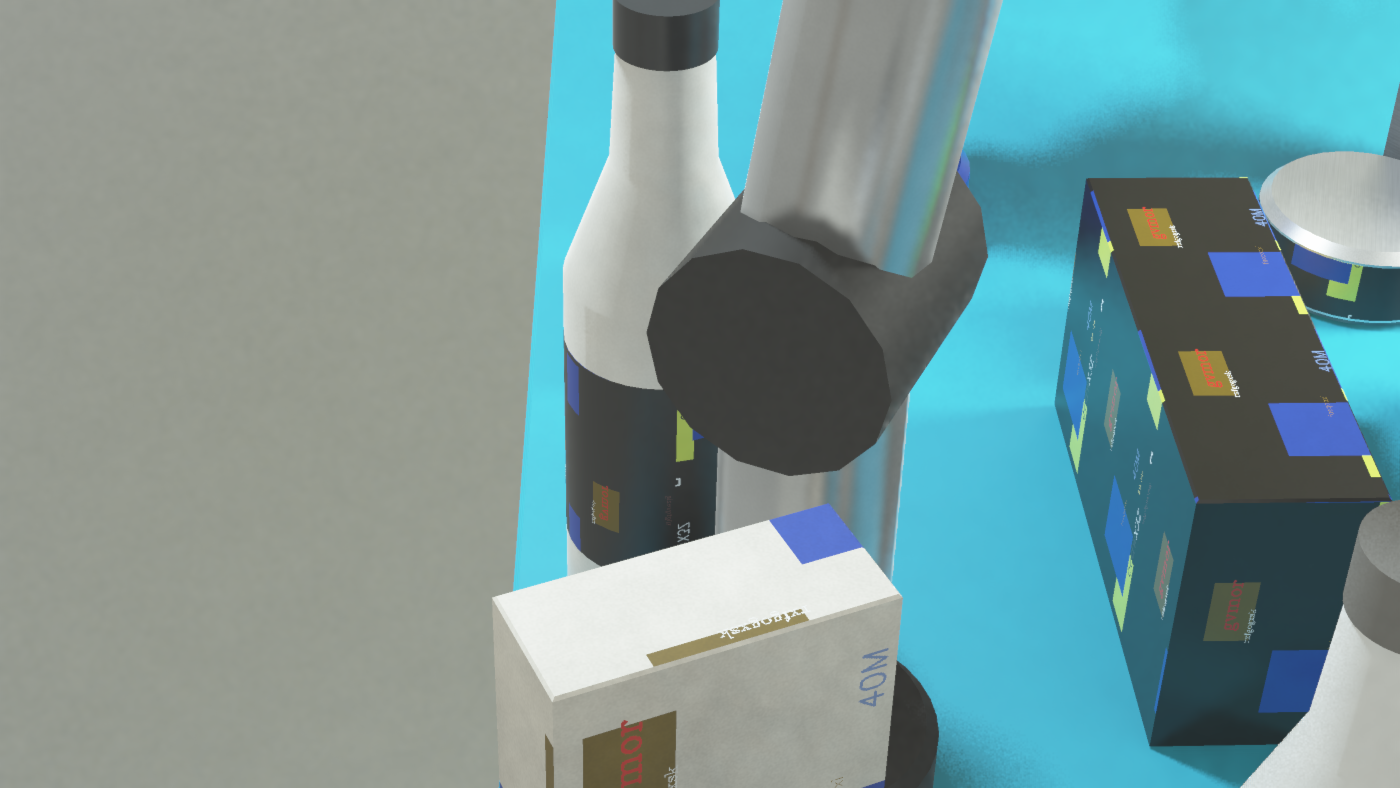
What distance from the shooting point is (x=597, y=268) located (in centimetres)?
68.6

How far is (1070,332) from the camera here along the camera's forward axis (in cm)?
85.7

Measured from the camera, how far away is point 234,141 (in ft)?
9.150

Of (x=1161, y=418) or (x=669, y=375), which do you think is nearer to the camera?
(x=669, y=375)

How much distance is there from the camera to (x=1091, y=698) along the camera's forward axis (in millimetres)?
760

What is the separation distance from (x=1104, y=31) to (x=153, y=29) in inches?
82.75

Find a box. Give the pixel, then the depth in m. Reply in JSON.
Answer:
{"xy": [1208, 457], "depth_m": 0.699}

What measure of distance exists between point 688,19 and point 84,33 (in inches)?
98.76

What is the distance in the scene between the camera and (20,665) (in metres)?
2.059

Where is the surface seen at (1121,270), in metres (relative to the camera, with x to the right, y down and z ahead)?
(0.141, -0.041, 0.780)

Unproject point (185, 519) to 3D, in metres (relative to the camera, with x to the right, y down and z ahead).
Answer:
(-0.490, 0.119, 2.224)

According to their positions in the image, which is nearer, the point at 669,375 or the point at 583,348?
the point at 669,375

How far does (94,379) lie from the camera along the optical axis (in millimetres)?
2400

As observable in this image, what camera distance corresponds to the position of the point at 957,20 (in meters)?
0.533

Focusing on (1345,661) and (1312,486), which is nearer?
(1345,661)

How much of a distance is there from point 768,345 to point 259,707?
4.999ft

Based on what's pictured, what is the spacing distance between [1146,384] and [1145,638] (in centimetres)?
8.1

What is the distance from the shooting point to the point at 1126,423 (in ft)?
2.525
